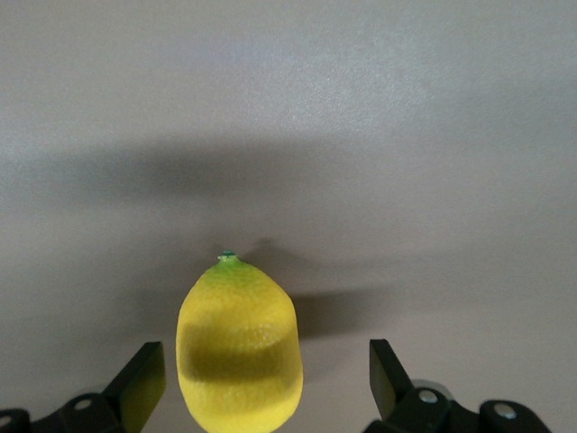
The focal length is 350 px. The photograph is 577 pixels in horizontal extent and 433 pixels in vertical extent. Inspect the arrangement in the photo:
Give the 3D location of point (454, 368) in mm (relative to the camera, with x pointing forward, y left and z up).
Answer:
(214, -102, -93)

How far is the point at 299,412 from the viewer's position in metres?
0.219

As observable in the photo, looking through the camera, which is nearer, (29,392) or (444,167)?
(444,167)

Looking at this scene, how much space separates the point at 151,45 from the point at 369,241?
0.485 feet

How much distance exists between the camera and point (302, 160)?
181mm

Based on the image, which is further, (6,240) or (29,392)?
(29,392)

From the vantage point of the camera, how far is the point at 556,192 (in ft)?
0.618

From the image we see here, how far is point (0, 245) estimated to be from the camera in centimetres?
18.7

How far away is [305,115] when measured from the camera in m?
0.175

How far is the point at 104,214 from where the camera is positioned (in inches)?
7.28

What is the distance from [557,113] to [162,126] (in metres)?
0.202

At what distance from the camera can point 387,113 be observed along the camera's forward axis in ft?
0.577

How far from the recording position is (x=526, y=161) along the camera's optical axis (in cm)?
18.4

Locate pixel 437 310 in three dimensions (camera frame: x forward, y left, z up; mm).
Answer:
(204, -86, -55)

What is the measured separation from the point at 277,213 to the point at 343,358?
0.324 feet

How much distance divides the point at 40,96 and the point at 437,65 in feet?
0.643

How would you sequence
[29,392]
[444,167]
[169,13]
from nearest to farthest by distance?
[169,13] < [444,167] < [29,392]

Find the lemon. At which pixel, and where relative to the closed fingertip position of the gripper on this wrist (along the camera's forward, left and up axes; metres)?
(239,347), offset (-0.016, 0.011, 0.004)
